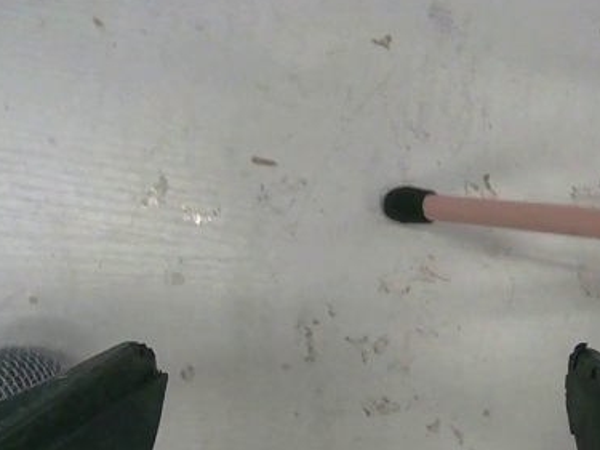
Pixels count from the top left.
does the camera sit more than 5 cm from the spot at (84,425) yep
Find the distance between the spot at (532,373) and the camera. 38.6 cm
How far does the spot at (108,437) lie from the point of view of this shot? 12.3 cm
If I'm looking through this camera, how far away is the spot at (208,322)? 34.3 cm
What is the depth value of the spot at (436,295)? 37.4 cm
